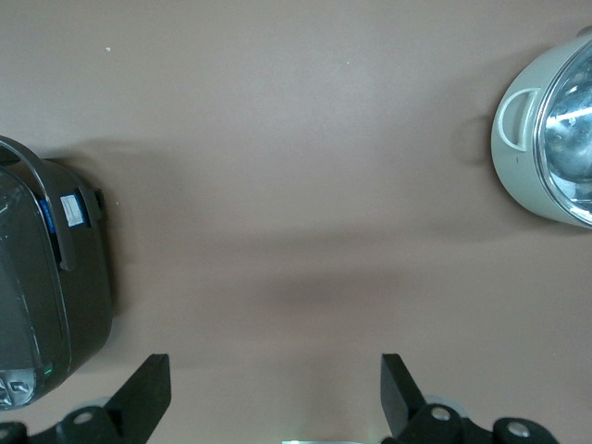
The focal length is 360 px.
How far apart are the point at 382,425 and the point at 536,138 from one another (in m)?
0.530

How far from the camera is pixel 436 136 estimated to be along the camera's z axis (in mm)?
538

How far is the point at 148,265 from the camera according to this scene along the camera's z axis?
0.623 meters

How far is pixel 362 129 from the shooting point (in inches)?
21.50

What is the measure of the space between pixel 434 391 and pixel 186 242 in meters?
0.498

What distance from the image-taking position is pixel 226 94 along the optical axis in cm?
55.4

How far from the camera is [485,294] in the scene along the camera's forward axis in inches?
22.72

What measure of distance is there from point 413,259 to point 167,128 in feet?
1.471

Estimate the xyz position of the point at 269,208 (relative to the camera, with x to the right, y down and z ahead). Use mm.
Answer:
(-48, -28, 583)

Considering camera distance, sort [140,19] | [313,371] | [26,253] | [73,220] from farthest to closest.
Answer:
1. [313,371]
2. [140,19]
3. [73,220]
4. [26,253]

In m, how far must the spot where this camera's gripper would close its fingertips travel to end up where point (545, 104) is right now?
0.418

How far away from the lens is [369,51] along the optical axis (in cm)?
52.4

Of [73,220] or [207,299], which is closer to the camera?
[73,220]

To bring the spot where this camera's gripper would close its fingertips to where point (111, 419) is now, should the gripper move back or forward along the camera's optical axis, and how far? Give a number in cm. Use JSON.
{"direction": "back", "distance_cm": 5.7}

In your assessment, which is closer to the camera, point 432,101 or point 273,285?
point 432,101

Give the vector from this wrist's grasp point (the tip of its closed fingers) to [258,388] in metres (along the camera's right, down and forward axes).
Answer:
(-0.063, 0.232, 0.485)

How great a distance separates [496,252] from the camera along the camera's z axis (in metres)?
0.563

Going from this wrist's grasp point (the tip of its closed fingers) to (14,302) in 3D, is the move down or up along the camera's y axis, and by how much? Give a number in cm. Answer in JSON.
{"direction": "down", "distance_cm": 3.2}

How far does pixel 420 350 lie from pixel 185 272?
42.3cm

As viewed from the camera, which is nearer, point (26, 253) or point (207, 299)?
point (26, 253)

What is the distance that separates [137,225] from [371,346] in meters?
0.451

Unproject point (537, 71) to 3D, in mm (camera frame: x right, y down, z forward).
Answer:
(291, -188, 433)

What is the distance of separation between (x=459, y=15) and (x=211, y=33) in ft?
1.188

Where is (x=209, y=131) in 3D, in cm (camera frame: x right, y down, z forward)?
(-14.2, -15.0, 56.8)

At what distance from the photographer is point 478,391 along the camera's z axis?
609mm

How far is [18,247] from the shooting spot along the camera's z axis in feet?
1.442

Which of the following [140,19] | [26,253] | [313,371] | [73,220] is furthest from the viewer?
[313,371]
